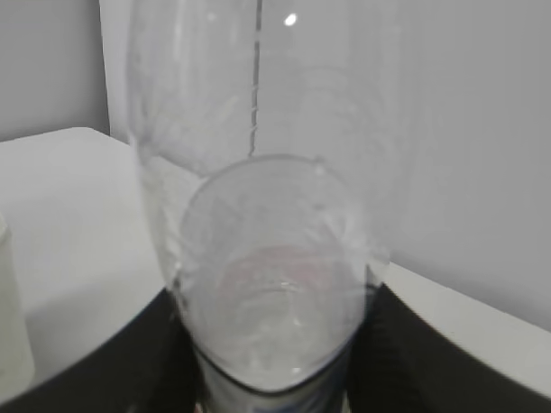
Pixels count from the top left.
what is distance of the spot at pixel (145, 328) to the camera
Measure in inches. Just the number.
3.3
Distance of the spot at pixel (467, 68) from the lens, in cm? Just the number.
38.6
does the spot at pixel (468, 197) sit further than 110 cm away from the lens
No
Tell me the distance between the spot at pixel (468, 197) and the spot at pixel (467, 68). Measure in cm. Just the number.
12.0
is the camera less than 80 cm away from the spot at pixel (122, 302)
Yes
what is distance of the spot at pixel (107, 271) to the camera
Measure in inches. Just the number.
17.7
